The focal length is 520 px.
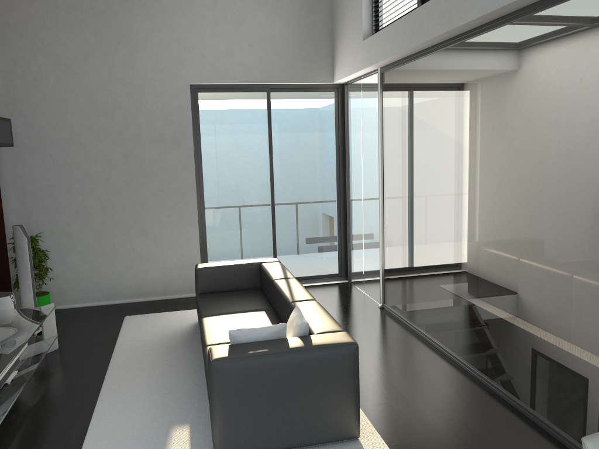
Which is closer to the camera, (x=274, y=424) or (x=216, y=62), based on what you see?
(x=274, y=424)

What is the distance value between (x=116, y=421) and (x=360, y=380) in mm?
1855

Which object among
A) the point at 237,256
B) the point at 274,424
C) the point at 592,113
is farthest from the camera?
the point at 237,256

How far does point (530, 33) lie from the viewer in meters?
3.26

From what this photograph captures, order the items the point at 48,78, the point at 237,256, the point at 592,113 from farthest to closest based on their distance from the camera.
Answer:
the point at 237,256 → the point at 48,78 → the point at 592,113

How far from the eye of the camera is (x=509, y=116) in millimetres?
3509

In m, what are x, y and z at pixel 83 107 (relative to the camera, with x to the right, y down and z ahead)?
(-2.57, -1.39, 6.17)

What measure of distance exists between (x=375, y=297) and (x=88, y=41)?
455 centimetres

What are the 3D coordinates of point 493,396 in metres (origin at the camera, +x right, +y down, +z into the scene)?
(1.43, 1.27, 3.84)

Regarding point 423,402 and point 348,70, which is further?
point 348,70

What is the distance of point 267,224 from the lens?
6971 millimetres

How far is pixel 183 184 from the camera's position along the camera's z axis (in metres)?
6.55

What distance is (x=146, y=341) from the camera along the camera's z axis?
5172 millimetres

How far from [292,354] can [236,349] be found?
1.12 feet

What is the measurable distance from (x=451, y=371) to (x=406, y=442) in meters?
1.17

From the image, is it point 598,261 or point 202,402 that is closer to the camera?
point 598,261

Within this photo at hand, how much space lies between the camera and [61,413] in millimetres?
3793

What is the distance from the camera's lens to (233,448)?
10.1 ft

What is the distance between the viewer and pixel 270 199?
6.93 m

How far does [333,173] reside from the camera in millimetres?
7111

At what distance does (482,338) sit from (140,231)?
430 centimetres

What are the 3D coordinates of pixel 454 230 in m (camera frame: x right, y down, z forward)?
(1.29, 0.05, 4.32)

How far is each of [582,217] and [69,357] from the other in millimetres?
4397
